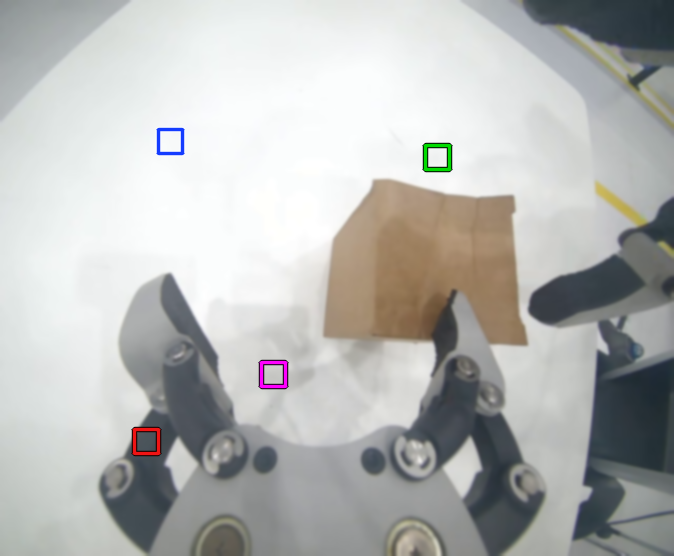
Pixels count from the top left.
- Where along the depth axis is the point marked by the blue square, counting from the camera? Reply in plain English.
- 0.190 meters.
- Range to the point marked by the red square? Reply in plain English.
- It's 0.069 meters away.
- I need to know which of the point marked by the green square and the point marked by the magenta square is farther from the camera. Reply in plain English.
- Looks like the point marked by the green square.
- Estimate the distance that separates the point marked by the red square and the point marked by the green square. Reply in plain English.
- Around 0.313 meters.
